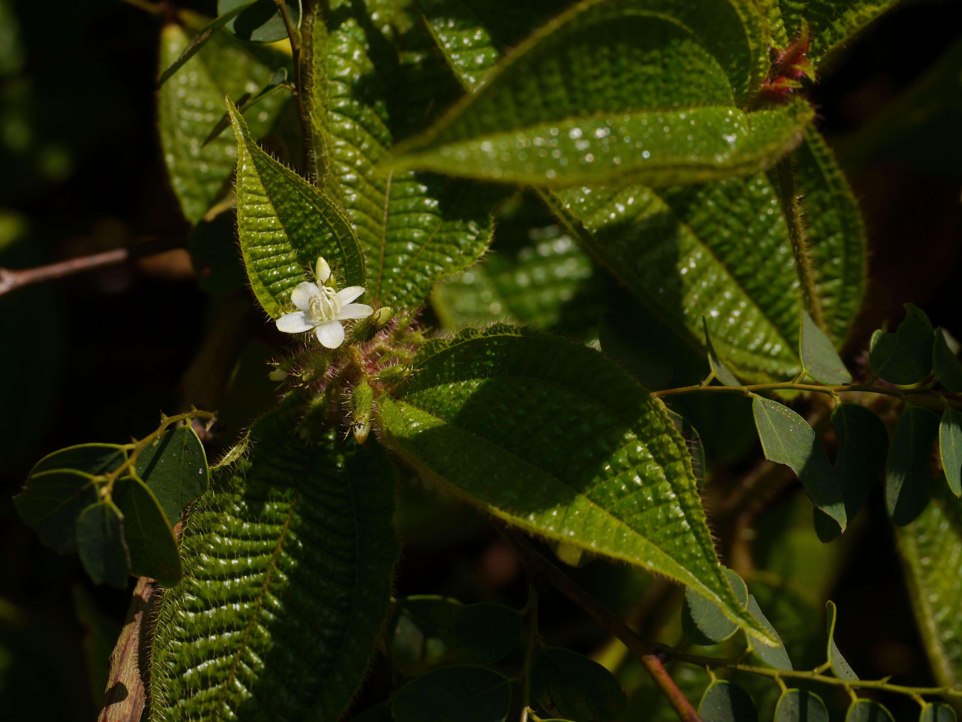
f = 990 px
**Question:** please estimate depth for the plant stem located at (x=798, y=239)
**Answer:** Around 0.183 m.

**Question:** For this image, determine the depth of the white flower located at (x=323, y=309).
**Answer:** The white flower located at (x=323, y=309) sits about 0.158 m away.

**Question:** Depth of the sunlit leaf located at (x=543, y=457) from the viewer?
**Answer:** Close to 0.152 m.

**Question:** The small oval leaflet located at (x=798, y=453) — depth?
**Answer:** Maybe 0.162 m.

**Question:** depth of the surface at (x=146, y=414)
**Answer:** 0.245 m from the camera.

**Question:** Estimate how far from the lens the surface at (x=351, y=64) is.
**Answer:** Roughly 0.177 m.

